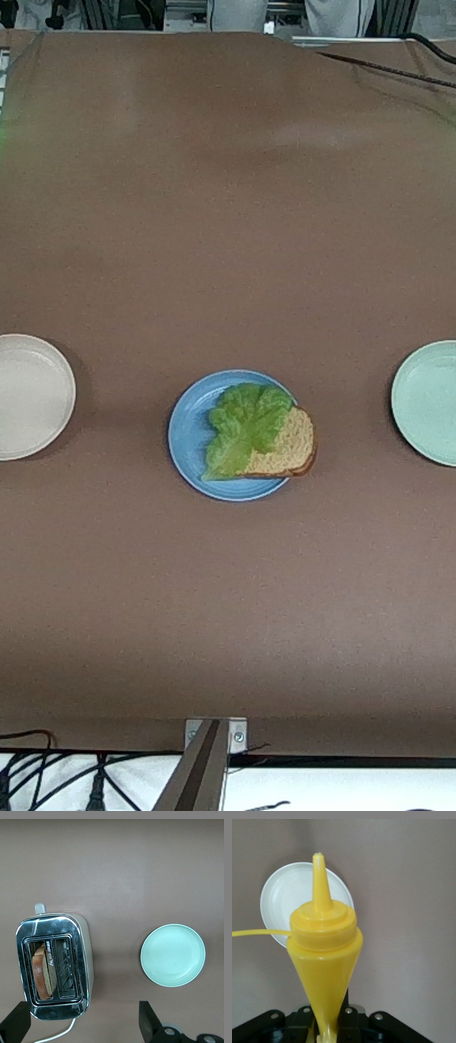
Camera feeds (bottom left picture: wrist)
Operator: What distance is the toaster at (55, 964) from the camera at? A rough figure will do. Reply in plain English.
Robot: The estimated depth of the toaster at (55, 964) from the camera is 427 mm.
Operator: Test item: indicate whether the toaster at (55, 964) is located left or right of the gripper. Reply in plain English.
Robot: For alignment with the toaster at (55, 964), the direction of travel is left.
